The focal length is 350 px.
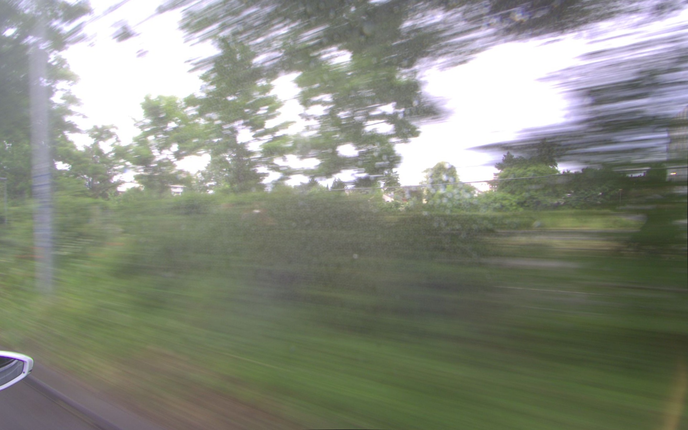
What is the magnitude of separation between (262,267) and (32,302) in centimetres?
446

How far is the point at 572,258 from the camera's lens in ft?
8.87

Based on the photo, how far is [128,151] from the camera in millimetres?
19916

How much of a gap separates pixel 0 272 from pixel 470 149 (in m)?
7.45

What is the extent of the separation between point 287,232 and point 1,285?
5577mm

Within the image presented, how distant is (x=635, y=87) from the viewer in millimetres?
2294

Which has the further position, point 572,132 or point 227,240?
point 227,240

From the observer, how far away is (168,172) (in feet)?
71.2

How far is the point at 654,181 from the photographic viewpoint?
2264 mm

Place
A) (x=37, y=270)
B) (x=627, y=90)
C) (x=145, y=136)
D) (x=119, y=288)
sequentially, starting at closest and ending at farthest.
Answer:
(x=627, y=90)
(x=119, y=288)
(x=37, y=270)
(x=145, y=136)

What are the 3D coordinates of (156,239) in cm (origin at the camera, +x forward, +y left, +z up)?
(511, 274, -25)

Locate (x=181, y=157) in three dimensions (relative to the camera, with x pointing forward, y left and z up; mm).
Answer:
(23235, 10747, 4057)

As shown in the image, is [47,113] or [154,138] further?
[154,138]

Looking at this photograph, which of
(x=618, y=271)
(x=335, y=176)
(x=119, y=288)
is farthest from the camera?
(x=335, y=176)

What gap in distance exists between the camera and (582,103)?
95.8 inches

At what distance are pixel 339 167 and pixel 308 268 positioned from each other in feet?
38.3

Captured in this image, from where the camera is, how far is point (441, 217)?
10.6 feet

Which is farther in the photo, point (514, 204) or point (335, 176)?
point (335, 176)

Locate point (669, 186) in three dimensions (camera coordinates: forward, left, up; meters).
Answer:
(2.15, -1.99, 0.21)

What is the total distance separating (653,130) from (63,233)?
344 inches

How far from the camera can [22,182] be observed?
3515 centimetres

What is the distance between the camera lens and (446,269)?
9.96 ft

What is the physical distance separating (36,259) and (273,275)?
4768 mm
